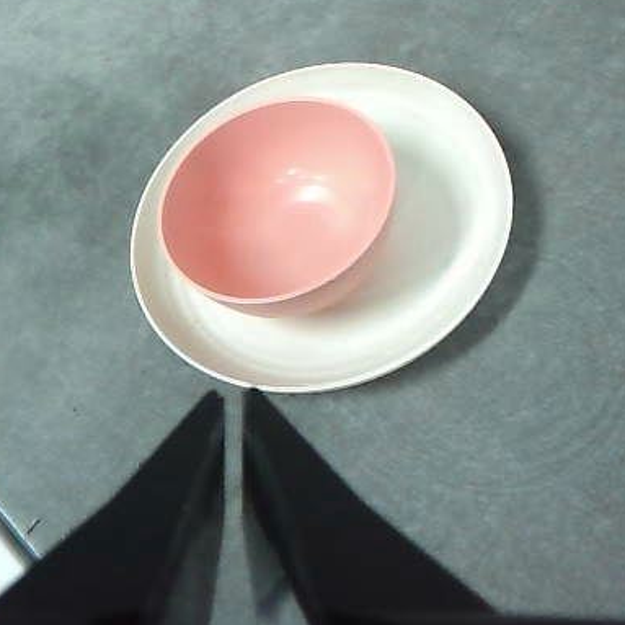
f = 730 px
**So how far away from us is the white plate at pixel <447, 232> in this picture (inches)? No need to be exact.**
15 in

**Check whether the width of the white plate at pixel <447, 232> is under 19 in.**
yes

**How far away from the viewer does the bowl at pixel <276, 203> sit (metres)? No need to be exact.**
0.41 m

